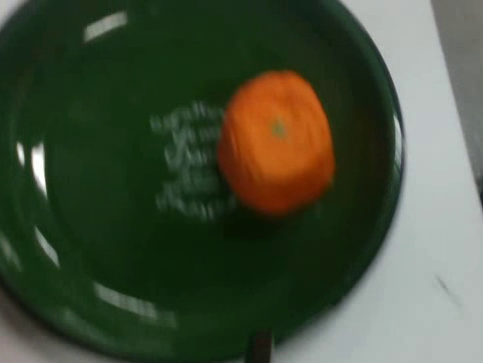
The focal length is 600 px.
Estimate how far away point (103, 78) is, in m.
0.325
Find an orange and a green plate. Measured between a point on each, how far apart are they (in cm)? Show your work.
Orange: at (276, 141), depth ≈ 30.4 cm
Green plate: at (73, 251), depth ≈ 30.9 cm
Difference across the image ≈ 11.7 cm
Depth difference = 30.9 - 30.4 = 0.5 cm
Distance = sqrt(difference across the image^2 + depth difference^2) = sqrt(11.7^2 + 0.5^2) = 11.7 cm
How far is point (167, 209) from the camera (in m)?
0.325
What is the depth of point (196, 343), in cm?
30.5
